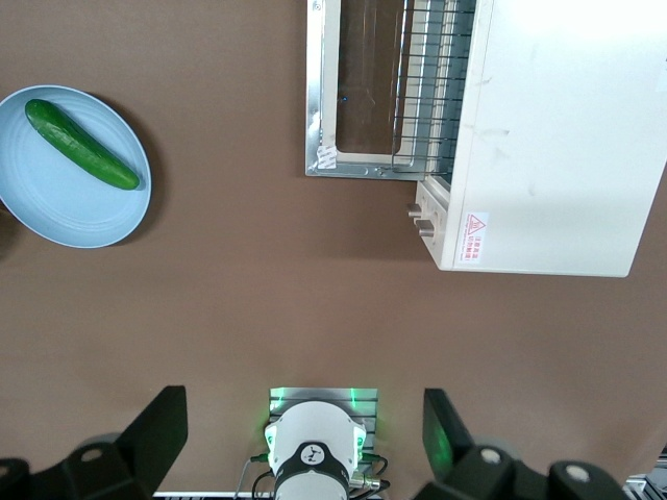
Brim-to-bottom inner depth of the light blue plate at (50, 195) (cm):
1.8
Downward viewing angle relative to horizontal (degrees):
69
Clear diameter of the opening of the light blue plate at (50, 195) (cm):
21.2
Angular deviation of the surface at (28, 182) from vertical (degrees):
76
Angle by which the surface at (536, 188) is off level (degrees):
1
